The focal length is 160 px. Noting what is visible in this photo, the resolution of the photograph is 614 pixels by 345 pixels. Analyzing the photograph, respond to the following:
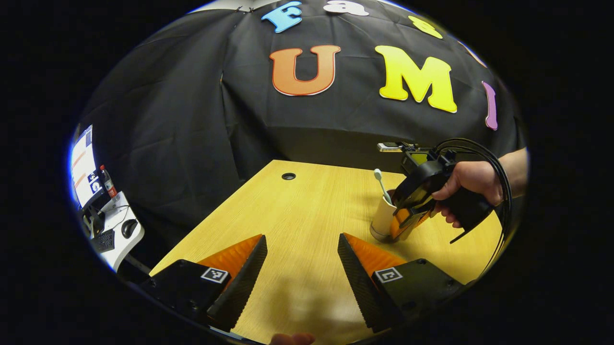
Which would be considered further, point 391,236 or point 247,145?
point 247,145

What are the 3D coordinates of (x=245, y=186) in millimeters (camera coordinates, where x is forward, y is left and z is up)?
(461, 196, -42)

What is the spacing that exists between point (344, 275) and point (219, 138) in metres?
0.71

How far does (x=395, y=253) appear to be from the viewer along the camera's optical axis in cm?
23.0

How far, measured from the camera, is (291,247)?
0.26 meters

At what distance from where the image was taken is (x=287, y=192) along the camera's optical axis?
0.44 m

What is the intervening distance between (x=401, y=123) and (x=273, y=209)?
55.0cm

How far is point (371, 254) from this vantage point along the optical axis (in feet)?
0.32

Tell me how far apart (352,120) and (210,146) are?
1.976 ft

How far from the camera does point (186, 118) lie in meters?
0.44

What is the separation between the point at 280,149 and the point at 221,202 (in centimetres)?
42.5

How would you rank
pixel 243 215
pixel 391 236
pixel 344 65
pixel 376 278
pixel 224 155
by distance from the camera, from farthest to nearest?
pixel 224 155
pixel 344 65
pixel 243 215
pixel 391 236
pixel 376 278

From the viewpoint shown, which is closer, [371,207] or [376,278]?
[376,278]

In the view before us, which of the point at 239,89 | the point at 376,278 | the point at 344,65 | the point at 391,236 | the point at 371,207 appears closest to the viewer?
the point at 376,278

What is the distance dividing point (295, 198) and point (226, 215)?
0.20 metres

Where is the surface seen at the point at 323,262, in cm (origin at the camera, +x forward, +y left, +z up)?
(23.2, -3.1, -18.2)

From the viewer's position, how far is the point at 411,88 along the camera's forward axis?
38.5 cm

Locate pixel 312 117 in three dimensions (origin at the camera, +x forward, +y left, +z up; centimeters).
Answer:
(54.8, -2.4, 25.0)

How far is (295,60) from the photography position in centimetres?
46.1

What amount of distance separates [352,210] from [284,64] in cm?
67.4

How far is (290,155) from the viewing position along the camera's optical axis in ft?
2.15

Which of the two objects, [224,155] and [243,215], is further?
[224,155]

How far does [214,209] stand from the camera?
2.120ft
